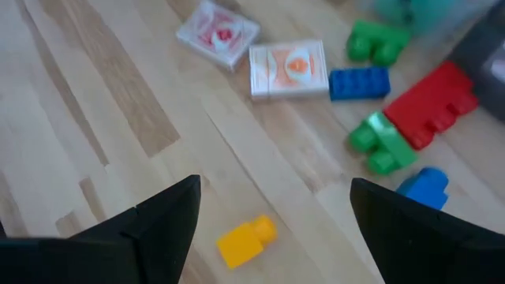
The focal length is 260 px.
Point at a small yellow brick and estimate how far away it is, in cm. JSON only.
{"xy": [246, 241], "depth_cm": 24.8}
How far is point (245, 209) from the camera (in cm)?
28.6
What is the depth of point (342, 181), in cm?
28.6
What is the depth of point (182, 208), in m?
0.08
